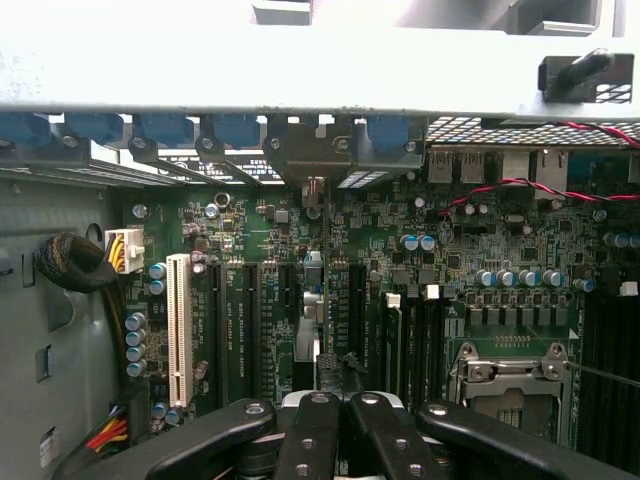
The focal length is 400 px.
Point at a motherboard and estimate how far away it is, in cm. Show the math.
Position in the image: (452, 300)
Edges: (126, 293), (584, 299)
Size in pixels = √((584 - 126)² + (299 - 293)²) = 458 px
Physical size ≈ 27.4 cm
Depth = focal length · physical size / size in pixels = 400 · 27.4 / 458 = 23.9 cm
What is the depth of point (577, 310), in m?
0.237
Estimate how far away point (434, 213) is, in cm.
22.9
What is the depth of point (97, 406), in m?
0.213
